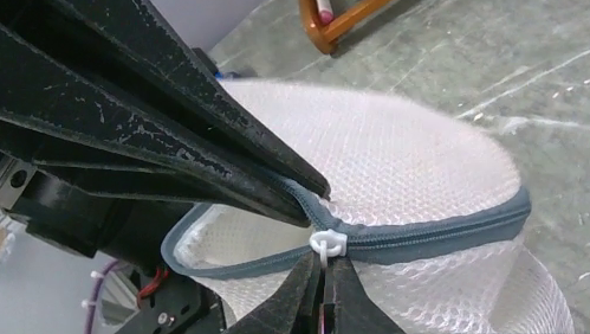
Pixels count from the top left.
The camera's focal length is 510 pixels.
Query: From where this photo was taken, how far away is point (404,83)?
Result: 0.415 metres
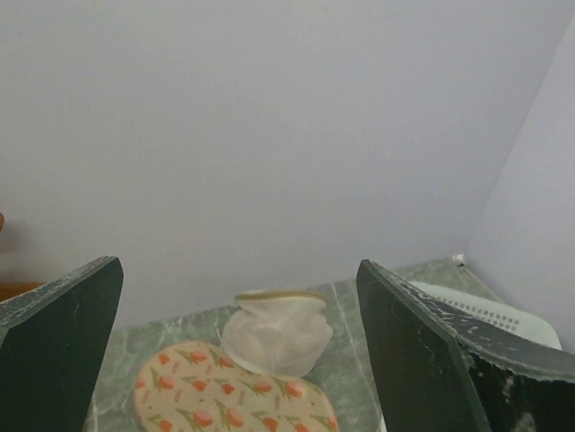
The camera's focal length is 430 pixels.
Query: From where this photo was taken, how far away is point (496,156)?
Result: 0.935 metres
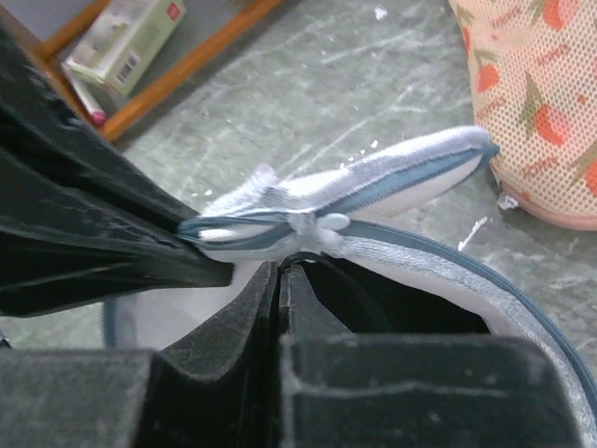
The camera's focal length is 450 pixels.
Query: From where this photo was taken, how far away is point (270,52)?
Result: 0.424 metres
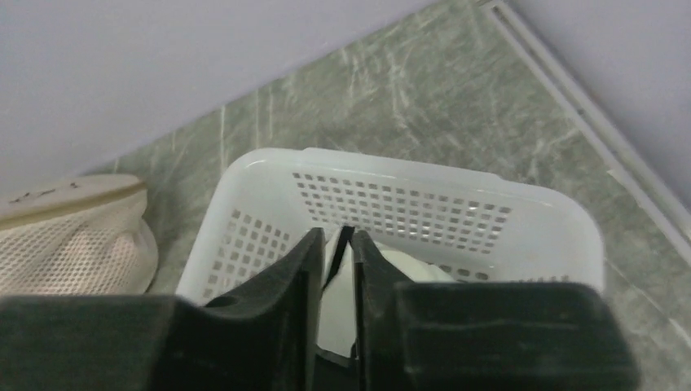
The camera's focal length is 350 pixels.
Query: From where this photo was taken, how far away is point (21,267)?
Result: 0.279 metres
